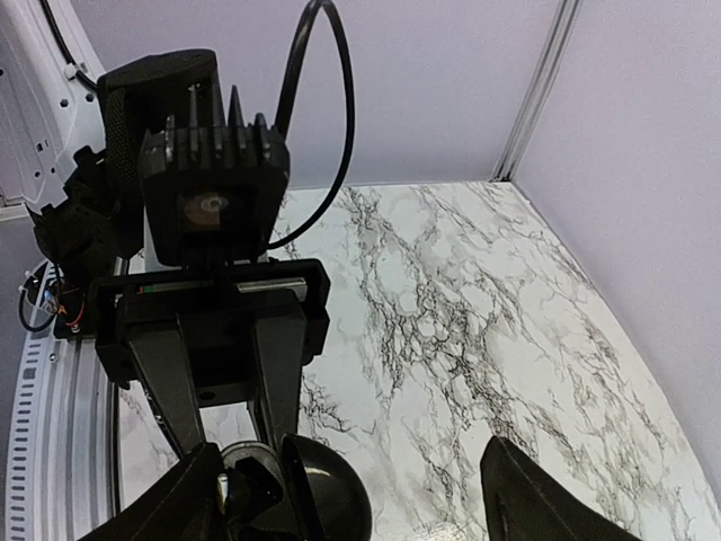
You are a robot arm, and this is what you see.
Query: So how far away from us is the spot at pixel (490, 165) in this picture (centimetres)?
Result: 79.9 cm.
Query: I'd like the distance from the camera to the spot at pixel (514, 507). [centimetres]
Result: 7.3 cm.
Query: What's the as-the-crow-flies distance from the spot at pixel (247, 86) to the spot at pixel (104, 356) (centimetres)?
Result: 51.2 cm.
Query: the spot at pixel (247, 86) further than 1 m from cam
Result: Nope.
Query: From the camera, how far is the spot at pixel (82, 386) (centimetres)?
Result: 34.4 cm.
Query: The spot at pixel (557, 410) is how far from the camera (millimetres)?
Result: 408 mm.
